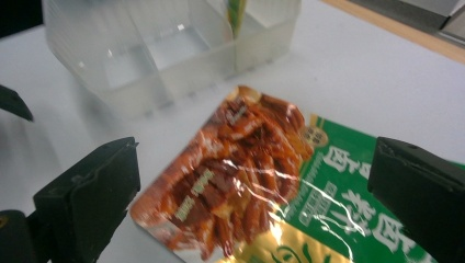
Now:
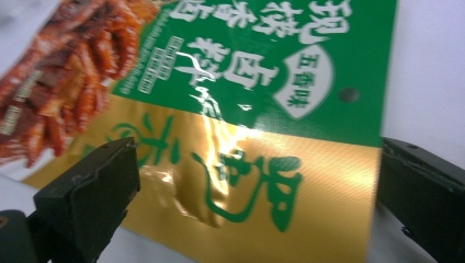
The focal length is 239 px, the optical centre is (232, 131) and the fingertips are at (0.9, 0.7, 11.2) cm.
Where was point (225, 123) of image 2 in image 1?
out of view
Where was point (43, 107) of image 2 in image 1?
[216, 208]
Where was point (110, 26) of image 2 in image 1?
[271, 151]
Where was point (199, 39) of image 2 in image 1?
[350, 192]
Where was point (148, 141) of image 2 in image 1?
out of view
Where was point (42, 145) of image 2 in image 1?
[212, 241]
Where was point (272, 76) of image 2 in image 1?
[410, 245]
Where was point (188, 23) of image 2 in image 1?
[339, 173]
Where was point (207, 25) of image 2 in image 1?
[355, 181]
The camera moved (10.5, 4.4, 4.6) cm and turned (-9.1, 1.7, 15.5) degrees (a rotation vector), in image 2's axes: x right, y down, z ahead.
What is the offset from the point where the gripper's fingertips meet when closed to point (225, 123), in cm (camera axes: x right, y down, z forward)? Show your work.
Match in image 1: out of view, so can't triangulate
Depth by eye ≈ 11.3 cm
Right of the camera = (x - centre x) * depth / focal length = (225 - 232) * 11.3 / 239 = -0.3 cm
Down from the camera = (y - centre y) * depth / focal length = (123 - 131) * 11.3 / 239 = -0.4 cm
Offset = (right, down, depth) - fingertips = (-0.3, -0.4, 11.3) - (0.9, 0.7, 11.2) = (-1.2, -1.1, 0.1) cm
Between the fingers? yes
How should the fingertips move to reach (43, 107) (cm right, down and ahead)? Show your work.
Match in image 1: (216, 208)
Lens distortion: small
With the camera's turn undone = (216, 208) rotated by (9.1, -1.7, -15.5) degrees = (225, 171)
Parallax in x = 225 - 43 = 182 px
Pixels from centre = 225 - 232 = -7 px
Depth = (focal length * move right - pixels from centre * move ahead) / parallax = (239 * 10.5 - (-7) * 4.6) / 182 = (2509.5 - (-32.2)) / 182 = 2541.7 / 182 = 14.0 cm
Right of the camera = (x - centre x) * depth / focal length = (43 - 232) * 14.0 / 239 = -11.1 cm
Down from the camera = (y - centre y) * depth / focal length = (107 - 131) * 14.0 / 239 = -1.4 cm
Offset = (right, down, depth) - fingertips = (-11.1, -1.4, 14.0) - (0.9, 0.7, 11.2) = (-12.0, -2.1, 2.8) cm
Between the fingers? no
